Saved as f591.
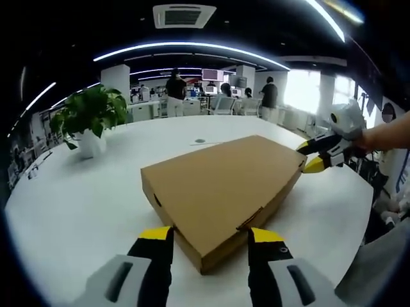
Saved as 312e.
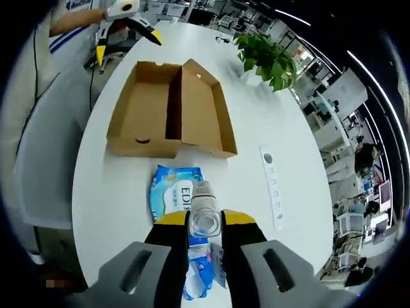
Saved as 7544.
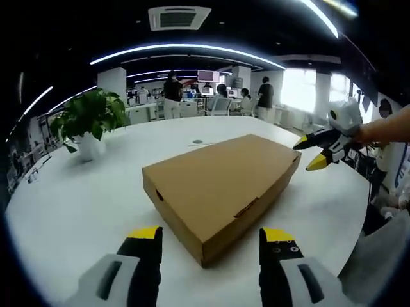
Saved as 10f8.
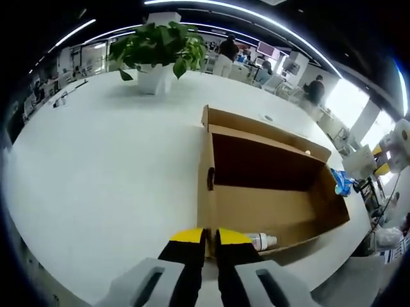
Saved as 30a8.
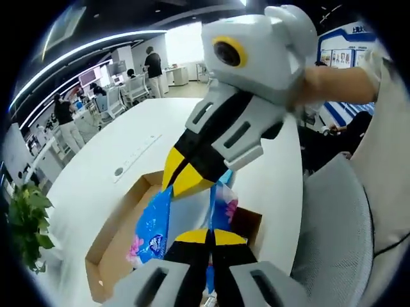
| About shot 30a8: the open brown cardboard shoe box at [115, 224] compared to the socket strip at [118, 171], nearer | open brown cardboard shoe box |
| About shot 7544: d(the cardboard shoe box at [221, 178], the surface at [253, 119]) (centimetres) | 108 |
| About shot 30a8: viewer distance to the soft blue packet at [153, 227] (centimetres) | 11 |
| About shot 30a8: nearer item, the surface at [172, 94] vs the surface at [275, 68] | surface at [275, 68] |
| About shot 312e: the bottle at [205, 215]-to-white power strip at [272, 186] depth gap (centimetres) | 30 |
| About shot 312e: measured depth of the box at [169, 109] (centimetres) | 38 |
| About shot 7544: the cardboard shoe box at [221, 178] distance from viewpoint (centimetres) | 17 |
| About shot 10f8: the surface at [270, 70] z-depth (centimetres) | 189 |
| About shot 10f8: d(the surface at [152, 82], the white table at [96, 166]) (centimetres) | 35 |
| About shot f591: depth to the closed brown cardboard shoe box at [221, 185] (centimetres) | 15 |
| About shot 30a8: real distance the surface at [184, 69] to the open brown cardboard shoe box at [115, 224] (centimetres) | 484 |
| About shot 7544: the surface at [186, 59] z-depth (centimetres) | 409 |
